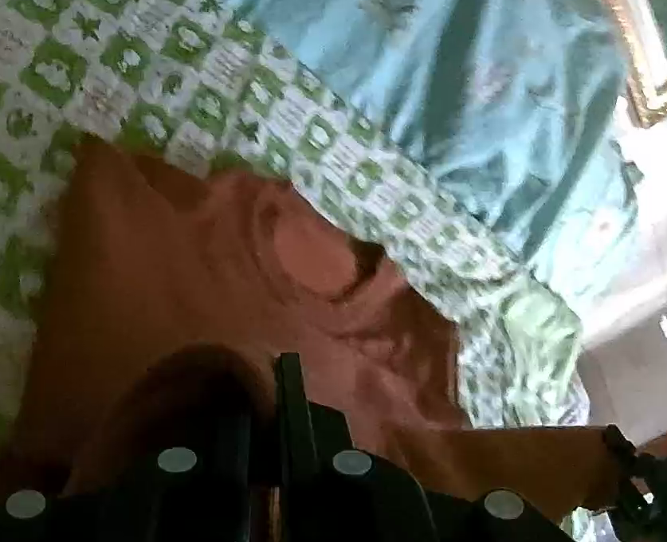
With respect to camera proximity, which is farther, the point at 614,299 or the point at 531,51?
the point at 614,299

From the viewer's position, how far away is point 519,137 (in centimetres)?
58.4

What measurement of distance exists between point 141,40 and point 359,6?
209 millimetres

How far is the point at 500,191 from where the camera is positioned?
65.6 centimetres

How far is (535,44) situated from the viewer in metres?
0.501

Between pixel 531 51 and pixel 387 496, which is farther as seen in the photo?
pixel 531 51

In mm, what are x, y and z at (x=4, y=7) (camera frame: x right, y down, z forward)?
(-212, -173, 236)

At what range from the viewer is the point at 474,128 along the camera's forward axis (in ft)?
1.778

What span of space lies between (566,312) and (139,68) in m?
0.876

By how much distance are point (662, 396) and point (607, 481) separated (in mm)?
1836

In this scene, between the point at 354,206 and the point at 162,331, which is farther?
the point at 354,206

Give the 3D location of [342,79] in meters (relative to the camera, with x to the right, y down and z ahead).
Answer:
(0.013, -0.199, 0.488)

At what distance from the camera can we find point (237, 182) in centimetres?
36.3

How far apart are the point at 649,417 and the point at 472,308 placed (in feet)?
5.542

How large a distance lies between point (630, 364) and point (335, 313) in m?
1.909

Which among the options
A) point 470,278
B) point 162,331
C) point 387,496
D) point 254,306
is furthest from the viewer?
point 470,278

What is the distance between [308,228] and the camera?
16.94 inches

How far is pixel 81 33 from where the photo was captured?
282 millimetres

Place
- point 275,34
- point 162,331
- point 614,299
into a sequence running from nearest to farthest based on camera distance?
point 162,331 < point 275,34 < point 614,299

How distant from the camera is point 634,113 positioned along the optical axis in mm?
840

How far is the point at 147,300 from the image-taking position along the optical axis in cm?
25.5

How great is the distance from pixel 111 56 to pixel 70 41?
0.035 metres

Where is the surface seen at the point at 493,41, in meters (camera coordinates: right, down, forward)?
(0.178, -0.238, 0.467)
